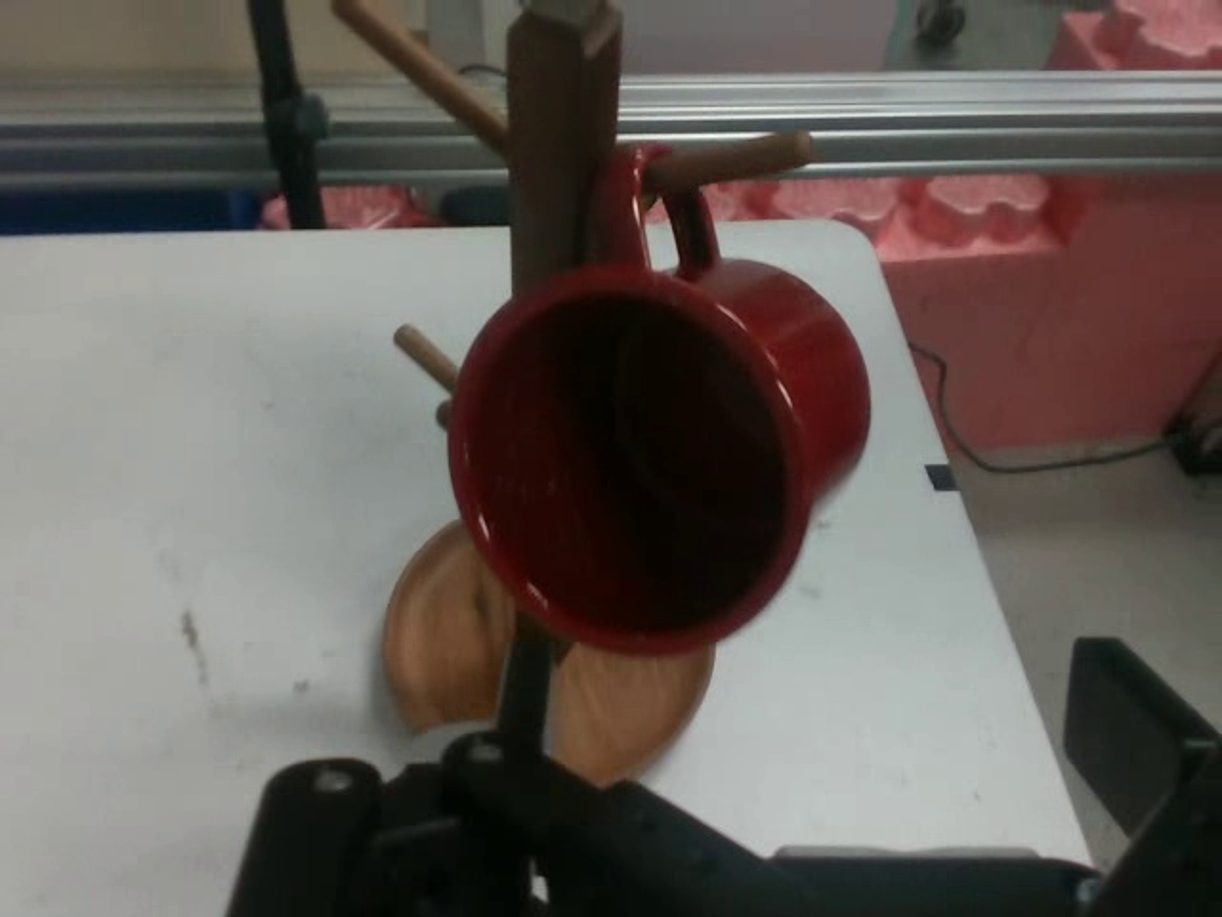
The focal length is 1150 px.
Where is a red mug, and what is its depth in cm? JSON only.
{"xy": [655, 425], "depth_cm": 37.4}
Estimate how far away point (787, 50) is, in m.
1.10
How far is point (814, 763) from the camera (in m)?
0.51
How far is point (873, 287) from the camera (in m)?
0.70
